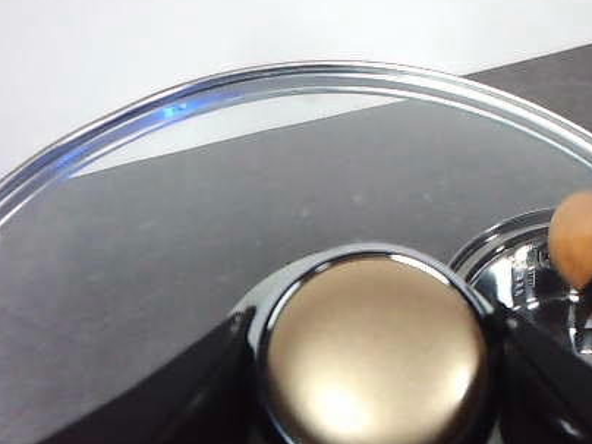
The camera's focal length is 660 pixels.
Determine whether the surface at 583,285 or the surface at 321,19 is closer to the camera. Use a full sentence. Looking at the surface at 583,285 and the surface at 321,19, what sits nearer the lens is the surface at 583,285.
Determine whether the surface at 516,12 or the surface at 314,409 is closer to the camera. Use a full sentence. Looking at the surface at 516,12 and the surface at 314,409, what sits nearer the lens is the surface at 314,409.
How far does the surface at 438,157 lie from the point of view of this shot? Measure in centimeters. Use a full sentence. The photo places the surface at 438,157 at a depth of 79.0 centimetres.
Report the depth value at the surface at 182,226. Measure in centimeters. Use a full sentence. Along the camera's viewing axis, the surface at 182,226 is 79.6 centimetres out.
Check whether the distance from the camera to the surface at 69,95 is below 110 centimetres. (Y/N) Y.
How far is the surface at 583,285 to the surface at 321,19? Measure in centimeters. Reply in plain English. Straight-line distance, the surface at 583,285 to the surface at 321,19: 59.6 centimetres.
